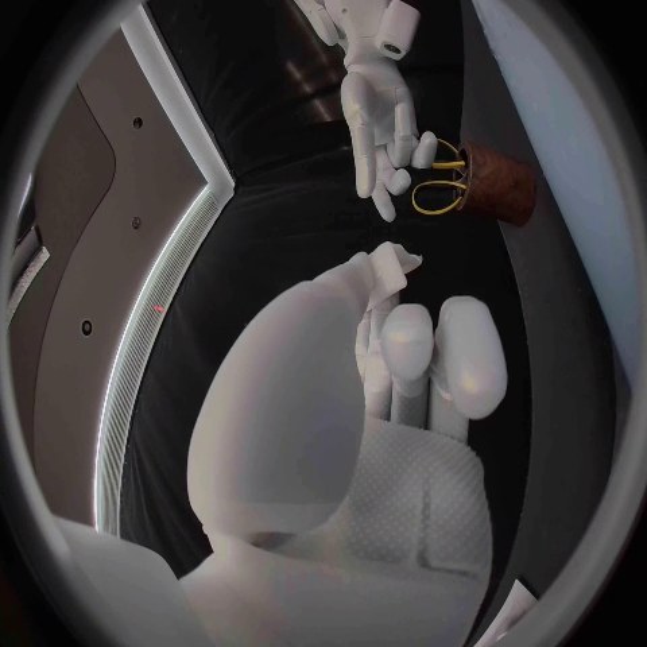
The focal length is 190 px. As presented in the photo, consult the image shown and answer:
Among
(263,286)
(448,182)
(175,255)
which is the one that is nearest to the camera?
(448,182)

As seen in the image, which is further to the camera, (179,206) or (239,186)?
(239,186)

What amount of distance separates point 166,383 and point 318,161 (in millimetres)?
1443

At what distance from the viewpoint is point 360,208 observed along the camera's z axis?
2.396ft

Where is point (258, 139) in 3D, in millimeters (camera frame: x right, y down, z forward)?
(-485, -1073, 1018)

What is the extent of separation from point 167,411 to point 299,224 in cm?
104.3

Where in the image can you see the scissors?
(442,182)

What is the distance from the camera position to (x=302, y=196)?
3.005ft

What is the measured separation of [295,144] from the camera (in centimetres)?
100.8

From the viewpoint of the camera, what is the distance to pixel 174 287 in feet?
3.576

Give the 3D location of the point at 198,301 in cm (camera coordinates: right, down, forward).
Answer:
(-74.9, -11.2, 93.5)

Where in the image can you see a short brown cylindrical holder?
(499, 182)

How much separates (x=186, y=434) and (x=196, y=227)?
1.183 metres

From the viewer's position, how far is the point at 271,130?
0.952 metres

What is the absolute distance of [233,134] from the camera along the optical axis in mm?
996

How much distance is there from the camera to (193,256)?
1181 mm

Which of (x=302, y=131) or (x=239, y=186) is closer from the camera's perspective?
(x=302, y=131)

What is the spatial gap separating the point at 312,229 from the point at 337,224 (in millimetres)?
120

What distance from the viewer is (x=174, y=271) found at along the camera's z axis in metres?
1.065
